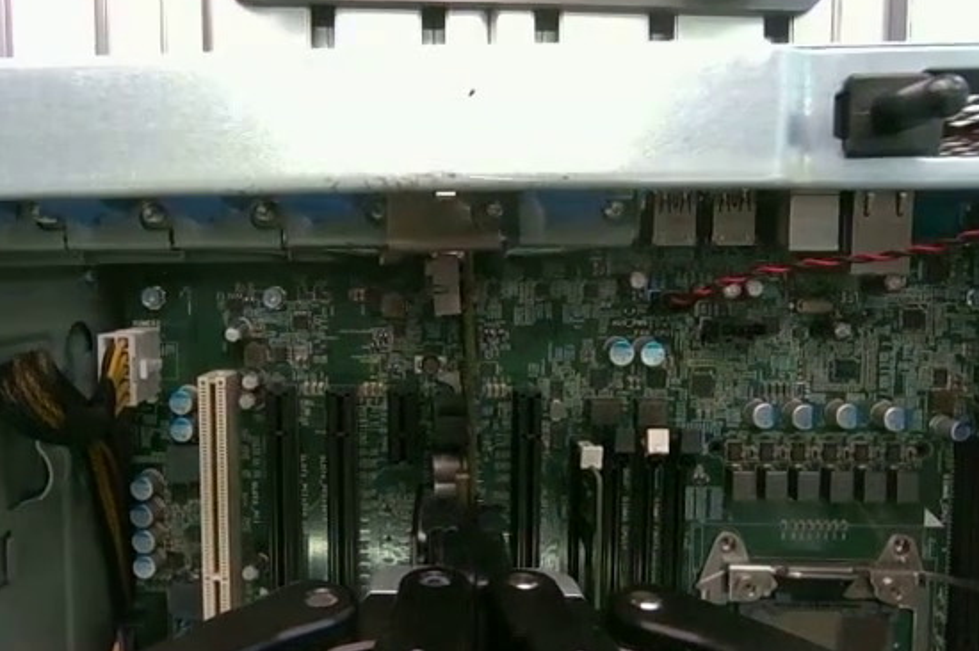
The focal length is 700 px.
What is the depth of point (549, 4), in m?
0.24
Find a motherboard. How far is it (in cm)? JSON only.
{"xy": [743, 447], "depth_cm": 23.0}
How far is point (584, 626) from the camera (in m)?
0.09
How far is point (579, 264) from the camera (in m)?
0.23
